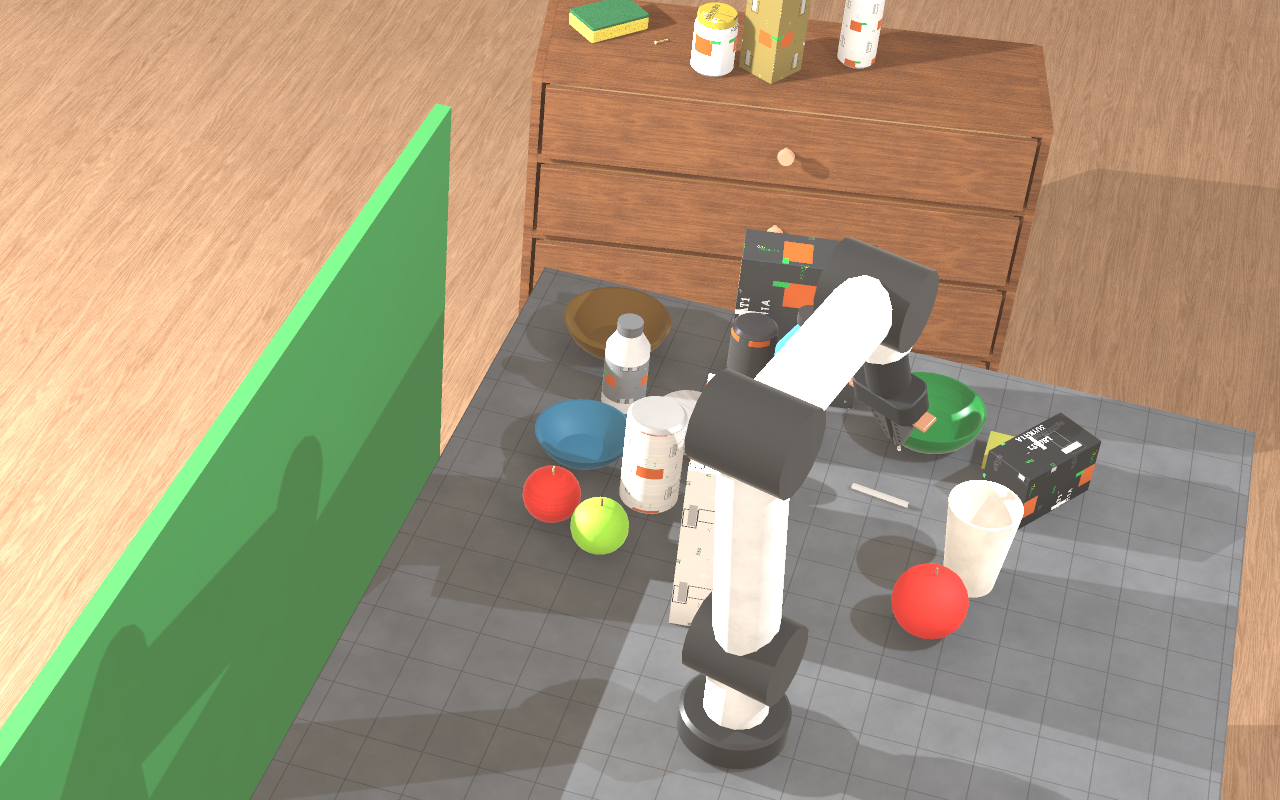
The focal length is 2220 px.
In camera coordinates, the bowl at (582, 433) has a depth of 2.6 metres.
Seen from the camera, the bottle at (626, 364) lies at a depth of 2.5 metres.
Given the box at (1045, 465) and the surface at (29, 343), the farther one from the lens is the surface at (29, 343).
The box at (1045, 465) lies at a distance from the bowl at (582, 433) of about 0.5 metres.
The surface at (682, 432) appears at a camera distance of 2.4 metres.
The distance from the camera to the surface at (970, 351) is 3.8 metres.
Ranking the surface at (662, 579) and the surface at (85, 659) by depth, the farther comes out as the surface at (662, 579).
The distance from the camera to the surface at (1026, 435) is 2.5 metres.
